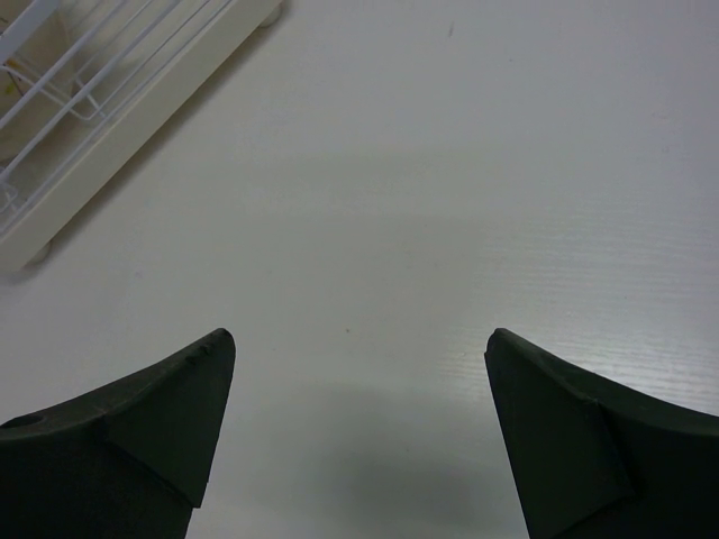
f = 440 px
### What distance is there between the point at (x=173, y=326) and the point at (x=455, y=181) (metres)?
It's about 0.240m.

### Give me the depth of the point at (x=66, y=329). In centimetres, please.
Somewhere near 37.9cm.

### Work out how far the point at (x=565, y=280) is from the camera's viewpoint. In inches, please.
About 10.4in from the camera.

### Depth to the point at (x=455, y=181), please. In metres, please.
The point at (x=455, y=181) sits about 0.306m away.

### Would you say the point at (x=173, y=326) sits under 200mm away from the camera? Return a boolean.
false

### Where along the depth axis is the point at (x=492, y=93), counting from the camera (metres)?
Looks like 0.316m.

